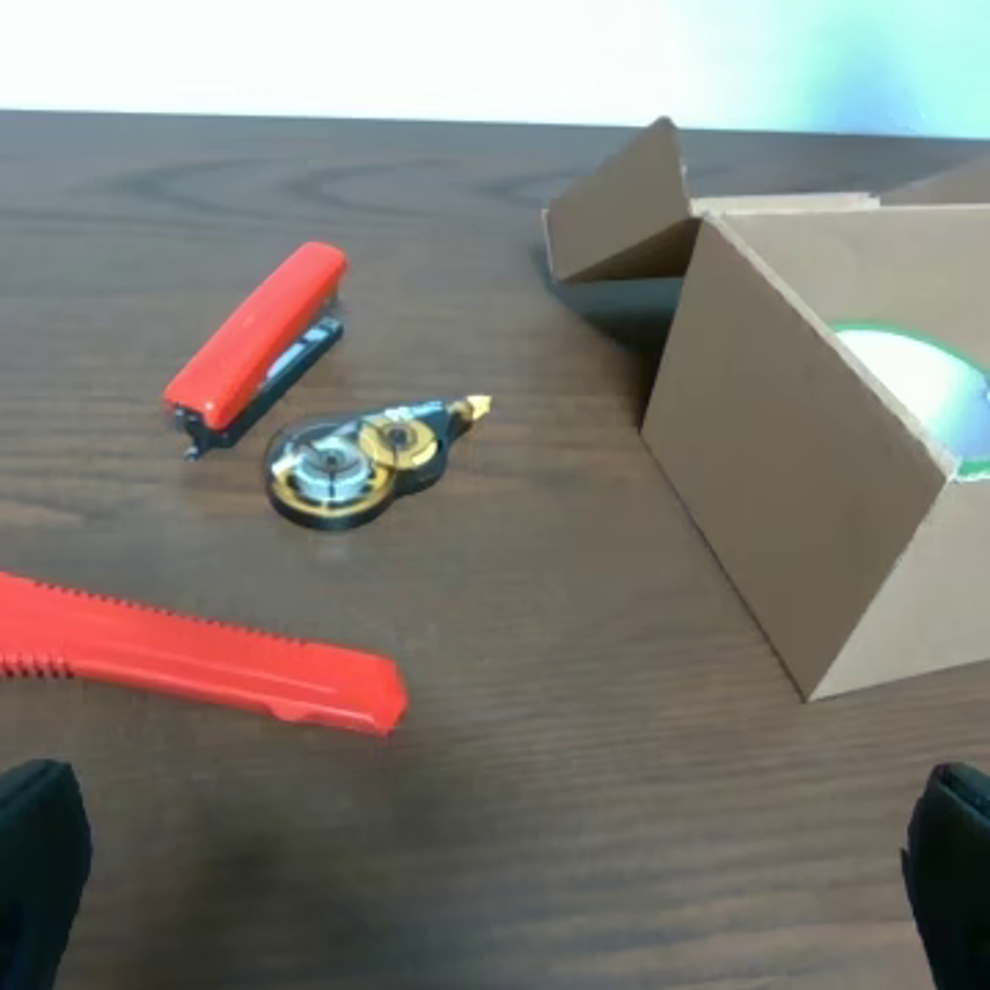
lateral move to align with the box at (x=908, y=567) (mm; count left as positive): -113
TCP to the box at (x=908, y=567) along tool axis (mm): 136
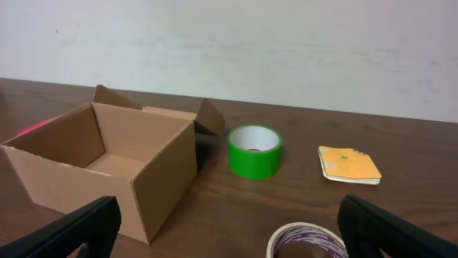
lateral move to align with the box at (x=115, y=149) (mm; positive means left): +199
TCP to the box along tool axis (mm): 283
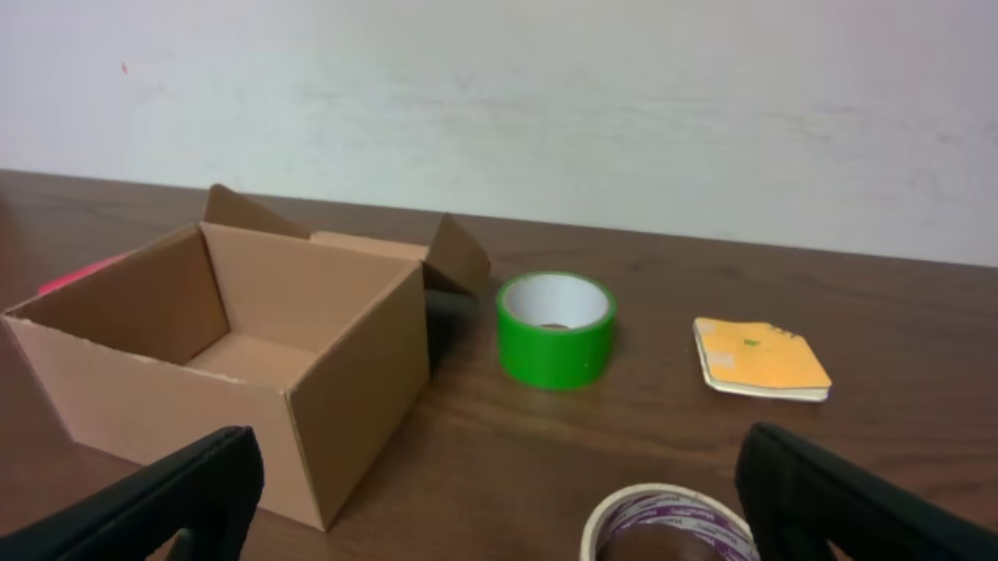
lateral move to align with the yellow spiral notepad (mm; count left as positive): -189
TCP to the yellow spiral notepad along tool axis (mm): 232
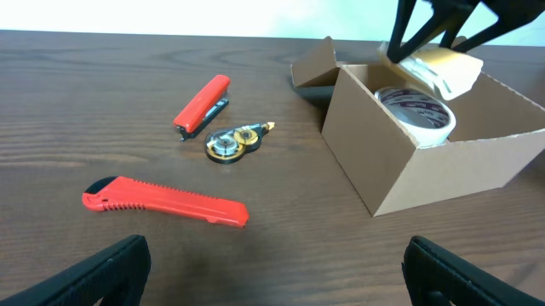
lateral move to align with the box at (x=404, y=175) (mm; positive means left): -112
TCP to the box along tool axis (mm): 135
